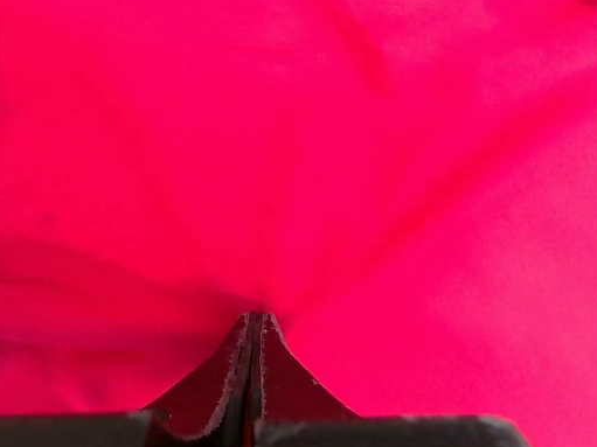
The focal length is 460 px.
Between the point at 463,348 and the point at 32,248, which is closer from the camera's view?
the point at 32,248

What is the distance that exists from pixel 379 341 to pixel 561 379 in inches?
3.18

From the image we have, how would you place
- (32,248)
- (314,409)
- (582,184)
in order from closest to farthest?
(314,409) < (32,248) < (582,184)

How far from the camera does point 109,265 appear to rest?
132 millimetres

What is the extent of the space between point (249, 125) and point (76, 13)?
5.9 cm

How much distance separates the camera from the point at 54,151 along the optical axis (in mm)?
131

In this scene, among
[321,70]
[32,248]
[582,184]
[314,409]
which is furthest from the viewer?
[582,184]

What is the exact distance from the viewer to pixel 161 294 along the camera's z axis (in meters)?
0.13

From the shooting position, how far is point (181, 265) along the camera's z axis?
13.4cm

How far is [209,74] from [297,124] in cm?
3.1

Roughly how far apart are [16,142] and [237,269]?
0.07 metres

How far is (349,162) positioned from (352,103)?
0.02 metres

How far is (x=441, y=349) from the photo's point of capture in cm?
16.1

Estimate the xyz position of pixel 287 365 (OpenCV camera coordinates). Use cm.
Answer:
(-0.2, 3.0, 9.6)

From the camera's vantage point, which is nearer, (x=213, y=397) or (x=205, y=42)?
(x=213, y=397)

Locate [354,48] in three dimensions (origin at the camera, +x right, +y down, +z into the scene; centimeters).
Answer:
(1.8, -5.6, 15.0)

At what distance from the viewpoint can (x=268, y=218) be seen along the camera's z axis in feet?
0.46

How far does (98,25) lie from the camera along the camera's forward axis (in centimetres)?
13.4

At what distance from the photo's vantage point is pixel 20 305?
0.416ft

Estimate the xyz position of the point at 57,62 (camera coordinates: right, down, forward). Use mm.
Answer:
(-71, -47, 132)

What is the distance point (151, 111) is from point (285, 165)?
0.143 ft

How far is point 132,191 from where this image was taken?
5.31 inches
